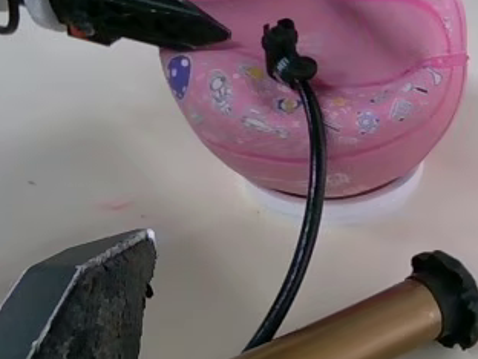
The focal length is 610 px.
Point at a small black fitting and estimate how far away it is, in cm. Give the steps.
Pixel: (454, 290)
Opposite edges: (430, 254), (471, 345)
Apparent size = √((471 − 430)² + (345 − 254)²) = 100 px
True size ≈ 4.3 cm
Distance = focal length × true size / apparent size = 610 × 4.3 / 100 = 26.2 cm
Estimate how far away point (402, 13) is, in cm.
28.7
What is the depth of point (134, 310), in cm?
9.2
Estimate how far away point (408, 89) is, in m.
0.288
